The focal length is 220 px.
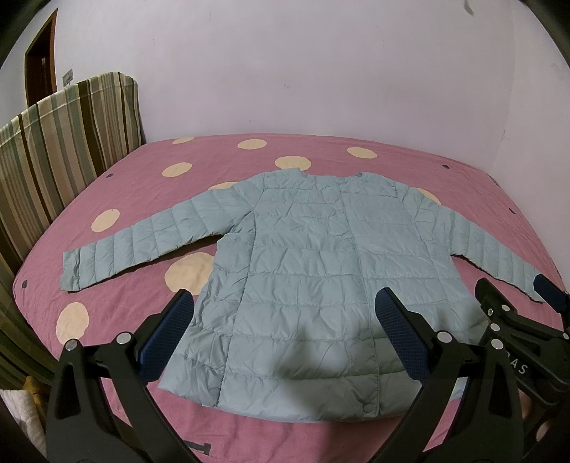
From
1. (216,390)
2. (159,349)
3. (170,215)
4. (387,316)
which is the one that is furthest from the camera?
(170,215)

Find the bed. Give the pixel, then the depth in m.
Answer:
(142, 199), 0.522 m

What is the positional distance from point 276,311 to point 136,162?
2.830ft

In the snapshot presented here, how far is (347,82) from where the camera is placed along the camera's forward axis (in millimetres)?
678

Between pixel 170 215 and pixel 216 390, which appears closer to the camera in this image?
pixel 216 390

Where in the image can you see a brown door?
[41,60]

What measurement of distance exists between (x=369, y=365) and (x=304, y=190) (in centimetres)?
40.1

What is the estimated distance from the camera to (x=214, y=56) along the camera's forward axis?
0.662 metres

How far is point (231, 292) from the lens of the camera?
1.006 feet

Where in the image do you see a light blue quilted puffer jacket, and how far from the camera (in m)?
[314,263], 0.348 m

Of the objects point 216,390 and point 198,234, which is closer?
point 216,390

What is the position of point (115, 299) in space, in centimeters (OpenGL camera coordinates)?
(-29.3, -11.9, -28.4)

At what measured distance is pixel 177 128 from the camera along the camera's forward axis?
89.9 cm

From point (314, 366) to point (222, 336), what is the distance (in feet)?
0.406

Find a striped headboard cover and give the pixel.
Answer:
(60, 150)

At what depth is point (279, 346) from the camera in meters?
0.246

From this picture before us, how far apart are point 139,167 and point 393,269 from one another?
0.883 metres

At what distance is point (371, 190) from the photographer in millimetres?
520

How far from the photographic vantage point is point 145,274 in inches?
13.10

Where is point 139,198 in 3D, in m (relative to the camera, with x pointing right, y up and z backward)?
(-0.412, 0.093, -0.525)

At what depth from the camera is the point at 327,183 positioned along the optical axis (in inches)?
21.19
